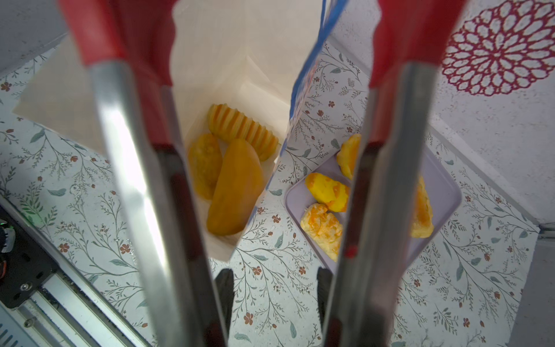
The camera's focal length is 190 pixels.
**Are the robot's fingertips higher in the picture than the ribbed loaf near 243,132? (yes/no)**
No.

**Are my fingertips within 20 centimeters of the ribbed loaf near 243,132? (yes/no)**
No.

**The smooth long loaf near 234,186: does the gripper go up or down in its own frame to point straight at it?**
Down.

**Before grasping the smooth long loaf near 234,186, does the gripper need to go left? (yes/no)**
Yes.

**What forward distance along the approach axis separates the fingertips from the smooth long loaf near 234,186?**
Approximately 0.148 meters.

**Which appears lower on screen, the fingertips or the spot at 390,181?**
The fingertips.

